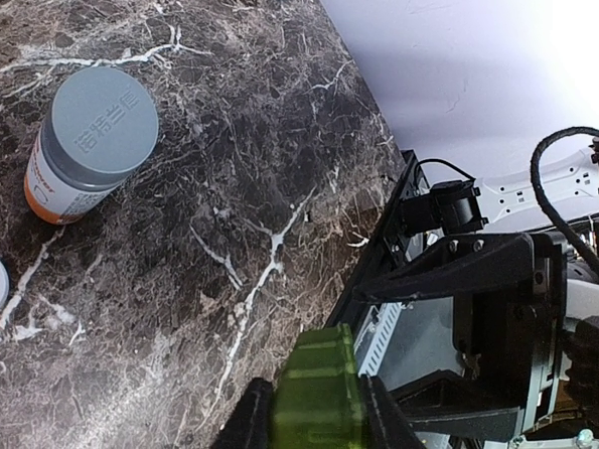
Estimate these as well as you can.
For alignment with the bottle at pixel (99, 132), the direction of travel is left.
In the gripper's forward direction, the gap from the tips to the bottle at pixel (99, 132) measures 0.060 m.
